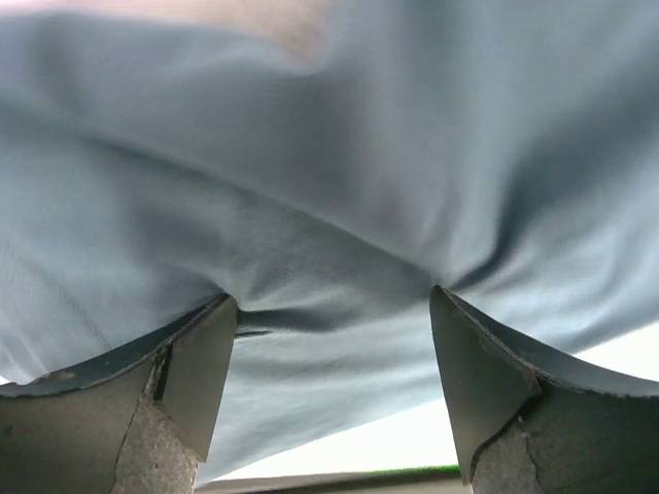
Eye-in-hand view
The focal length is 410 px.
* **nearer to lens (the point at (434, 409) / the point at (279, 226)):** The point at (279, 226).
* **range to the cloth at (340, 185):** 13 centimeters.
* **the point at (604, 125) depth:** 13 centimeters.
